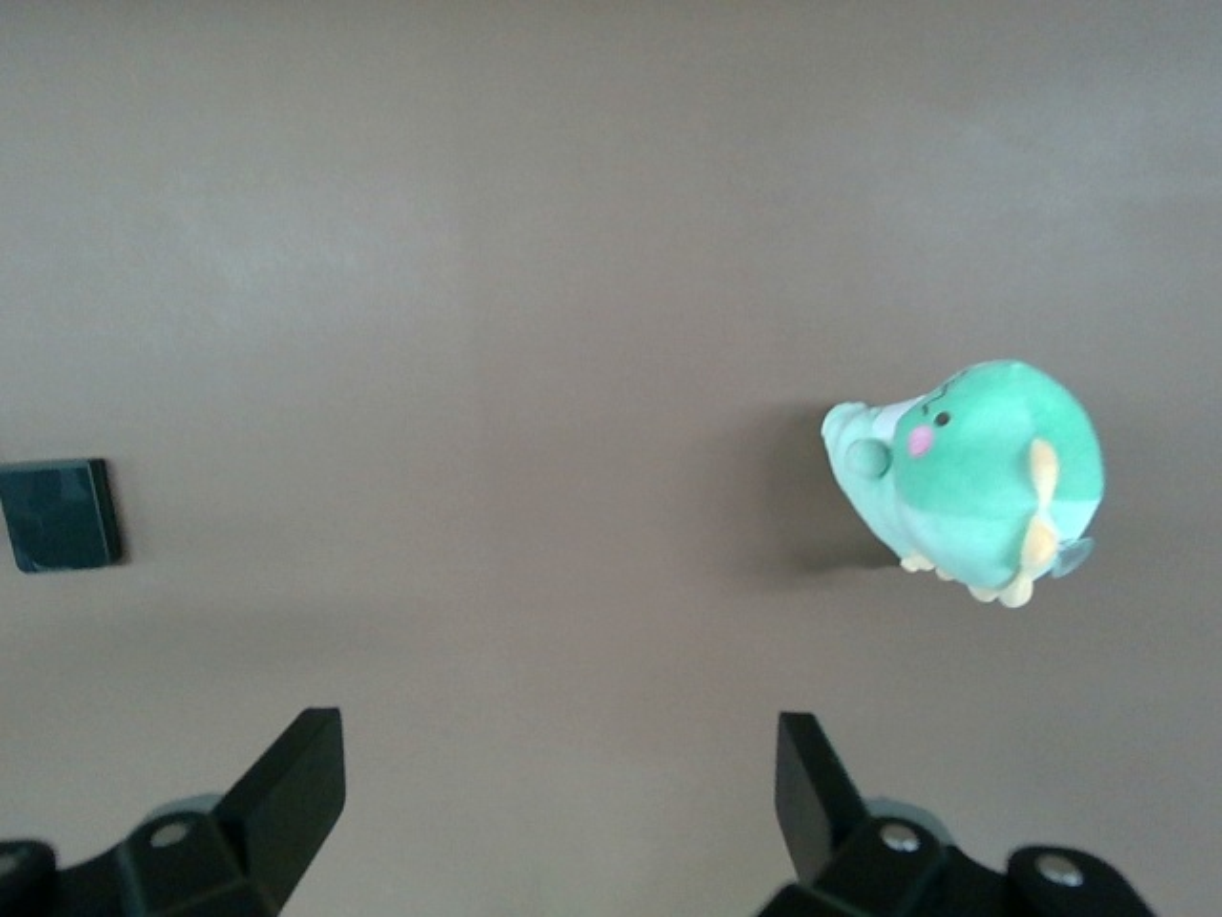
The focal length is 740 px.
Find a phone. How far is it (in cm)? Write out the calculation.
Pixel: (62, 514)
Edge pixels: (56, 462), (65, 570)
Span in pixels = sqrt((65 - 56)^2 + (570 - 462)^2) = 108 px
True span: about 8.4 cm
Depth = focal length * true span / span in pixels = 740 * 8.4 / 108 = 57.6 cm
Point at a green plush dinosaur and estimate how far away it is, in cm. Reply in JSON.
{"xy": [970, 474], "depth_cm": 38.3}
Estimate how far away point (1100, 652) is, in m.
0.575
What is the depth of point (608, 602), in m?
0.573
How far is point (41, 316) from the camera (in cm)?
54.0
